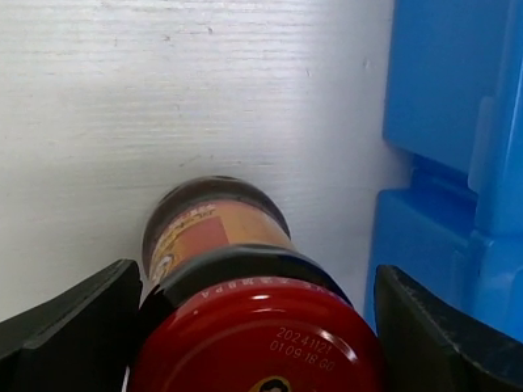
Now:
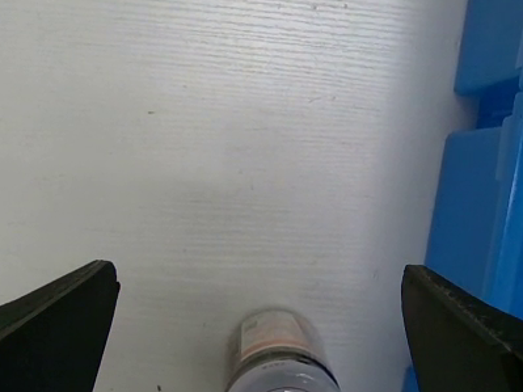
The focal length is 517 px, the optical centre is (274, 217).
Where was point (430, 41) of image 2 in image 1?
[348, 76]
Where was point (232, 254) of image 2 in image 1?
hidden
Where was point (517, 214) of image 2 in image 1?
hidden
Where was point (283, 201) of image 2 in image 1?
hidden
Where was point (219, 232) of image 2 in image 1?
hidden
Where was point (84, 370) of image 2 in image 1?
on the gripper
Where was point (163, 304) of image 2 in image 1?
out of view
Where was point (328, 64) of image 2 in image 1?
[217, 125]
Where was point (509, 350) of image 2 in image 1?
on the gripper
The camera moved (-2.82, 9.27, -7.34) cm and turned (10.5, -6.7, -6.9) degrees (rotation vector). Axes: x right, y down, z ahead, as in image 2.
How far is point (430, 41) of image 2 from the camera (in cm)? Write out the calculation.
Match in image 1: (348, 76)
Lens distortion: small
Without the rotation = (348, 76) rotated by (-10.5, 6.7, 6.9) degrees = (419, 185)
Parallax in y = 185 - 41 = 144 px
Pixels from centre = 185 - 217 = -32 px
Depth = (focal length · move down - pixels from centre · move ahead) / parallax = (517 · 9.27 - (-32) · (-7.34)) / 144 = (4792.59 - 234.88) / 144 = 4557.71 / 144 = 31.7 cm
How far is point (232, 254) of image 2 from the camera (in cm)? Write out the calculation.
Match in image 1: hidden, so can't triangulate
Estimated depth ≈ 32.1 cm
